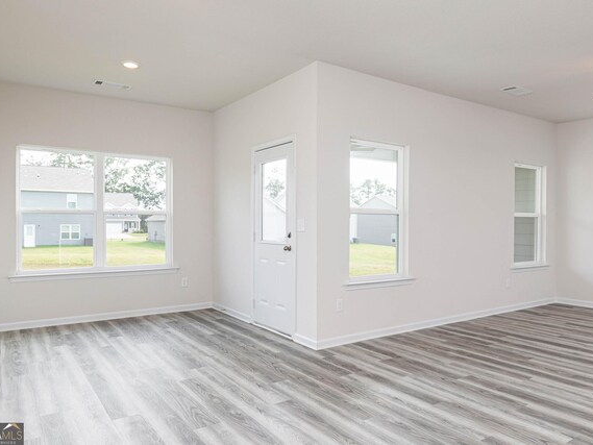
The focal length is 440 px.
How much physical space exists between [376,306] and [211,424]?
2.41 meters

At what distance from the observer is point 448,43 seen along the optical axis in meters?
3.73

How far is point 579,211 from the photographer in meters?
6.59

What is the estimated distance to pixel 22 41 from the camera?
364 centimetres

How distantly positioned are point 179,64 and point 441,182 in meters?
3.18

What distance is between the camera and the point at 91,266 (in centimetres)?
530

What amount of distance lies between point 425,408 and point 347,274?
1684mm

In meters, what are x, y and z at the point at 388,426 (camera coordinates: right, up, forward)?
(0.54, -1.20, 2.57)

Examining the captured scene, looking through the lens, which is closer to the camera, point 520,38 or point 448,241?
point 520,38

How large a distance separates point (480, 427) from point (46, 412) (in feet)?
8.71

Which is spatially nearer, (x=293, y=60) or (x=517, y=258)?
(x=293, y=60)

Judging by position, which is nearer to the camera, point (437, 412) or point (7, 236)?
point (437, 412)

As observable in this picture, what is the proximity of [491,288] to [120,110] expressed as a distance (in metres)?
5.25

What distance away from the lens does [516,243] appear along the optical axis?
20.4 ft

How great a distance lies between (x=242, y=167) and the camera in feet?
17.7

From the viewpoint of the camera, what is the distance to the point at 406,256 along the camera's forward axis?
4.85 meters

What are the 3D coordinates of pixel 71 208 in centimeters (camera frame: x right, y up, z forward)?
(-270, 16, 520)

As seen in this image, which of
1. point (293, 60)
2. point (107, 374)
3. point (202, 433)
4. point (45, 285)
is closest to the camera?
point (202, 433)

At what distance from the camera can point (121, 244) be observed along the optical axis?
5522 millimetres

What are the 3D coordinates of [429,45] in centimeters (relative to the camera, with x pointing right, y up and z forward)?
(114, 152, 377)

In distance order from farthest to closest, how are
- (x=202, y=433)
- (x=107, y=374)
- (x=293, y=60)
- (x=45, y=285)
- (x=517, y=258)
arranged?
1. (x=517, y=258)
2. (x=45, y=285)
3. (x=293, y=60)
4. (x=107, y=374)
5. (x=202, y=433)

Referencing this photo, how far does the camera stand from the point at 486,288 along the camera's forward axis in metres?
5.67

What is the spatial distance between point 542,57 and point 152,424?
14.4 ft
